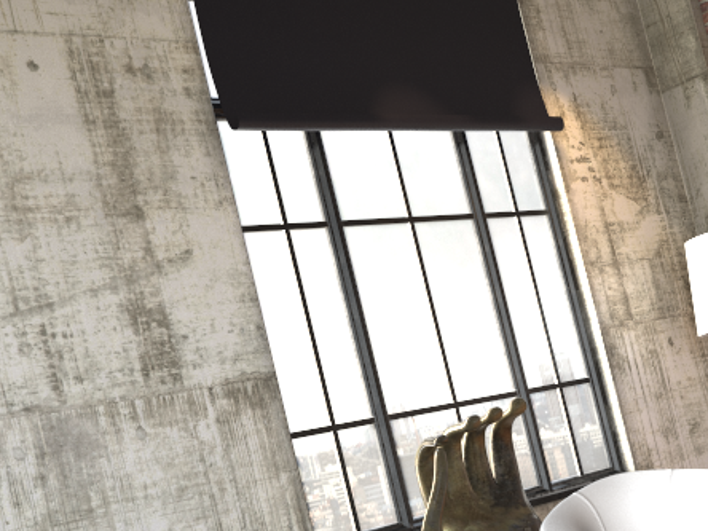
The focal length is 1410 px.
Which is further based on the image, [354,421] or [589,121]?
[589,121]

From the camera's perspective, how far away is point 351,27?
768 centimetres

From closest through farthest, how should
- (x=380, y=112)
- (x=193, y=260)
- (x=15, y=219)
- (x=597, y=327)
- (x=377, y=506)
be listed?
(x=15, y=219) → (x=193, y=260) → (x=377, y=506) → (x=380, y=112) → (x=597, y=327)

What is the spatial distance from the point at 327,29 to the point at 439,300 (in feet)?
5.07

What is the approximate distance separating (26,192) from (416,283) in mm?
2362

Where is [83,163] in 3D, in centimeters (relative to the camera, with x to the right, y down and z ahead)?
(-119, -44, 633)

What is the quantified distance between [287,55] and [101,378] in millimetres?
2128

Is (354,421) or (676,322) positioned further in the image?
(676,322)

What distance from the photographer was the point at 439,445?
21.0 ft

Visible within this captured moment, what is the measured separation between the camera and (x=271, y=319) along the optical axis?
6913 millimetres

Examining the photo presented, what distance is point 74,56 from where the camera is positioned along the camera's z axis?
6461mm

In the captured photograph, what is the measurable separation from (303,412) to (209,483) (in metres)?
0.77

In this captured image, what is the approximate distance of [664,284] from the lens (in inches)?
352

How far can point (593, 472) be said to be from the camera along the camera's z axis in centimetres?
817

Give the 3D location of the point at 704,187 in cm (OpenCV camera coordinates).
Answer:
(228, -50, 928)

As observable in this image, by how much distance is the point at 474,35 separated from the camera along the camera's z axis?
8329 millimetres

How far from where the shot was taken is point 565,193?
854 cm

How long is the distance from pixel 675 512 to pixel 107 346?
262 cm

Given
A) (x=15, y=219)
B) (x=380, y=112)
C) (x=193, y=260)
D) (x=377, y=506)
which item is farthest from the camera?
(x=380, y=112)

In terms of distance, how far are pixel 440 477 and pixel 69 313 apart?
180cm

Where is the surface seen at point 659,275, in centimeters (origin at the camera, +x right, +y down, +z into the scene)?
(193, 6, 894)

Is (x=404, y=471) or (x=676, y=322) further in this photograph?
(x=676, y=322)

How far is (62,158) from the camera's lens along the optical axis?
626cm
